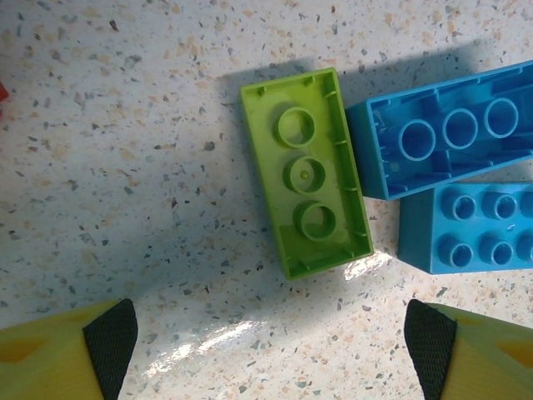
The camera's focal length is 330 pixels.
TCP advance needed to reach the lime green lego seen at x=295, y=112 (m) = 0.04
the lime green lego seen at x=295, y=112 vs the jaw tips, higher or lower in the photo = higher
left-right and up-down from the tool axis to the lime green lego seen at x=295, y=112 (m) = right 0.01 / up 0.05
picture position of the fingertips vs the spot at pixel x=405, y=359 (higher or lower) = higher
